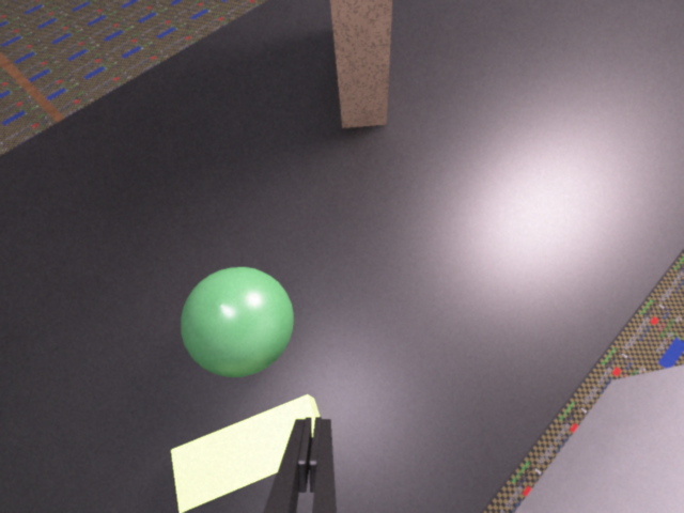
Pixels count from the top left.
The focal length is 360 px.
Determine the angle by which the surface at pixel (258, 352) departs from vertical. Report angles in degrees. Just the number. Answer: 27
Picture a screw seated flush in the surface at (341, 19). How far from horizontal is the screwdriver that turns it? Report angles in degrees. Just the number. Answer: 0
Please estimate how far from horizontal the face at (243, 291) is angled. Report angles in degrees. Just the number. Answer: 24
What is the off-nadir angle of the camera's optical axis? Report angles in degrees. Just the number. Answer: 27
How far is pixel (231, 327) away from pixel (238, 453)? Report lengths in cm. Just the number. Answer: 8.0
